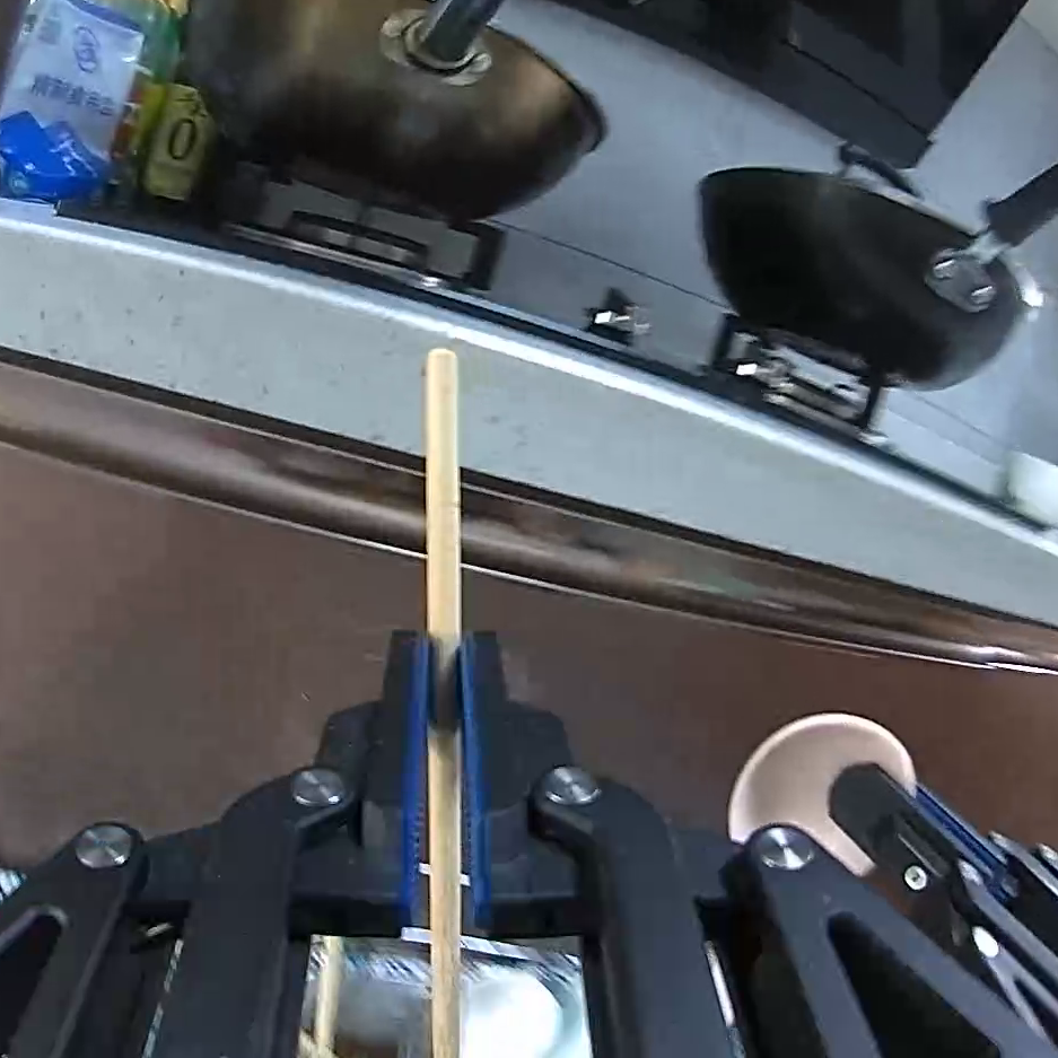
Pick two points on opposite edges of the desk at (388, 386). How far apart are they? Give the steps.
Actual size: about 4.9 cm
Edge pixels: (373, 444), (412, 299)
Size in the image = sqrt((412 - 373)^2 + (444 - 299)^2) = 150 px
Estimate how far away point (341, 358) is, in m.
0.218
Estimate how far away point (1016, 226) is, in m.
0.318
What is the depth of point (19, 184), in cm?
36.6
